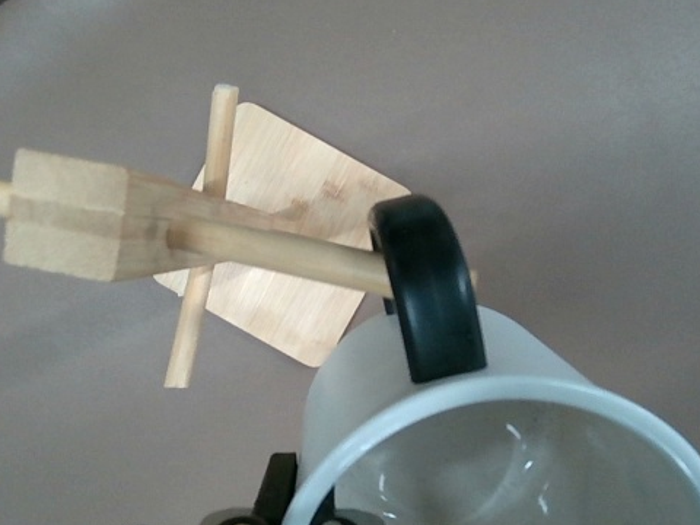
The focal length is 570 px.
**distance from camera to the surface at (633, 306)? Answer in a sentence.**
It's 17.9 inches away.

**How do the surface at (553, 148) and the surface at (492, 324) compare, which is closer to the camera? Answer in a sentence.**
It looks like the surface at (492, 324) is nearer.

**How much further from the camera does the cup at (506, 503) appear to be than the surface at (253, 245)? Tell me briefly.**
Roughly 2.0 inches farther from the camera.

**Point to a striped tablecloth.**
I don't see any striped tablecloth in this image.

